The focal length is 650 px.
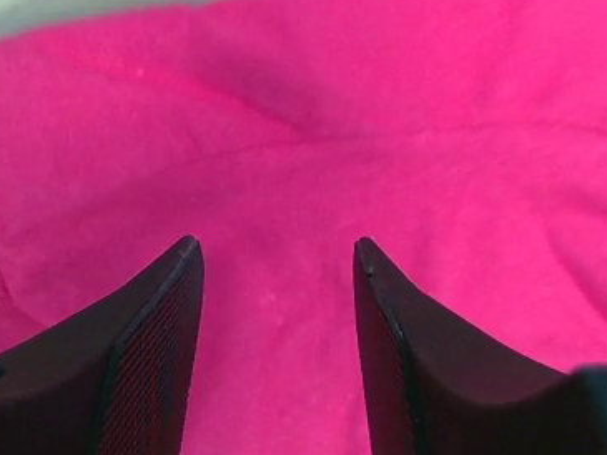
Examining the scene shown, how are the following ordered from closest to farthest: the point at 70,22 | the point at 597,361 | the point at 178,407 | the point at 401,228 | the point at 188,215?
the point at 178,407 → the point at 70,22 → the point at 188,215 → the point at 401,228 → the point at 597,361

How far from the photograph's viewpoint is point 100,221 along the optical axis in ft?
0.605

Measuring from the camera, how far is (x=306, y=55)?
0.187m

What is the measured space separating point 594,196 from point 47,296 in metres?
0.182

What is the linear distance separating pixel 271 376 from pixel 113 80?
10.4 cm

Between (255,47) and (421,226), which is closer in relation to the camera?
(255,47)

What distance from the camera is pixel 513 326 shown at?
9.06 inches

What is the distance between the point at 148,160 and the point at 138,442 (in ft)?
0.339

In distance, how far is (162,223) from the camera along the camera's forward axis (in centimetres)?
18.9

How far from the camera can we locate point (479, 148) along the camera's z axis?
21.2cm

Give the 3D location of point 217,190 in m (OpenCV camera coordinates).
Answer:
(-0.025, -0.011, 0.190)

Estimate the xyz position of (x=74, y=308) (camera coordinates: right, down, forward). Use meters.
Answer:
(-0.066, 0.023, 0.188)

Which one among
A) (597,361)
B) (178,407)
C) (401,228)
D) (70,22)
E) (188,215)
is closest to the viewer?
(178,407)

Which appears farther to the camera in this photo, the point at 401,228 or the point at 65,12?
the point at 401,228

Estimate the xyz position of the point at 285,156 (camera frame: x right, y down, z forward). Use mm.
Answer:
(-5, -21, 194)

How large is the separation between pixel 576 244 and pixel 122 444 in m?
0.190

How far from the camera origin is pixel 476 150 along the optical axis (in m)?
0.212

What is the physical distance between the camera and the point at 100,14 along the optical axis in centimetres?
18.0

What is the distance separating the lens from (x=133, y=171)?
18.1cm

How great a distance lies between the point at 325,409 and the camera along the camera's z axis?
0.218m

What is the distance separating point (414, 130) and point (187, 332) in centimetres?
11.0

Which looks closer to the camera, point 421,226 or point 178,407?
point 178,407

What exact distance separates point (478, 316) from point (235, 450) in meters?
0.092
